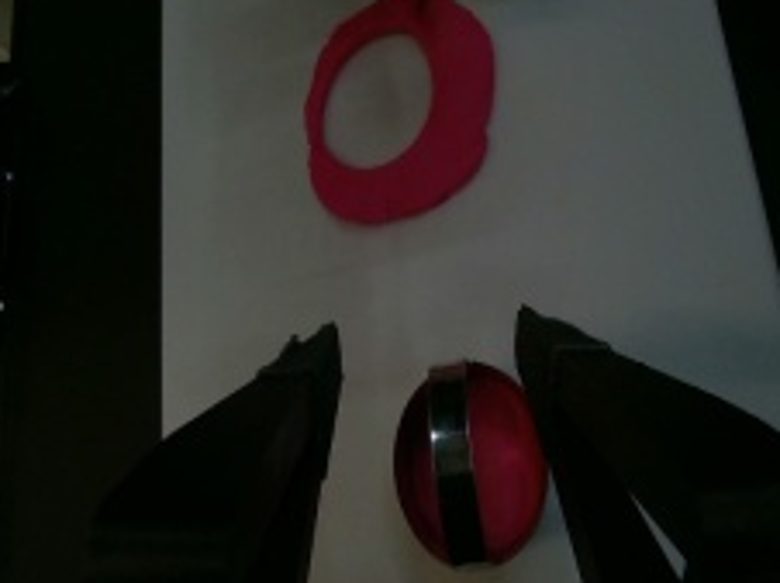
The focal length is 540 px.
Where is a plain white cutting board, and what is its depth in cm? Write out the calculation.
Location: (616, 194)
Edge pixels: (163, 282), (778, 282)
Apparent size = 778 - 163 = 615 px
Physical size: about 26.1 cm
Distance from the camera = focal length * physical size / apparent size = 540 * 26.1 / 615 = 22.9 cm
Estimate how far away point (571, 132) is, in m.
0.223
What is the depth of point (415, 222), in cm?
23.4
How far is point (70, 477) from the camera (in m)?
0.262
